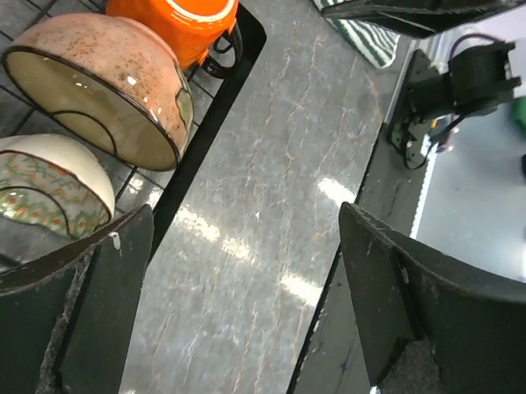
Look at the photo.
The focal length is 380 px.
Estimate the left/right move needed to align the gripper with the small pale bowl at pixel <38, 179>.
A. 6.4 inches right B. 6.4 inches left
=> B
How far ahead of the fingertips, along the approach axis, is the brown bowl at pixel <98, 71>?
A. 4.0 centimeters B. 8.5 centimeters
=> B
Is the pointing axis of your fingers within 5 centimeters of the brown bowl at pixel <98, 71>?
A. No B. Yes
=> A
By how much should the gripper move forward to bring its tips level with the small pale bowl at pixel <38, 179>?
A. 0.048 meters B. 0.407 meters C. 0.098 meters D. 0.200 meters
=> C
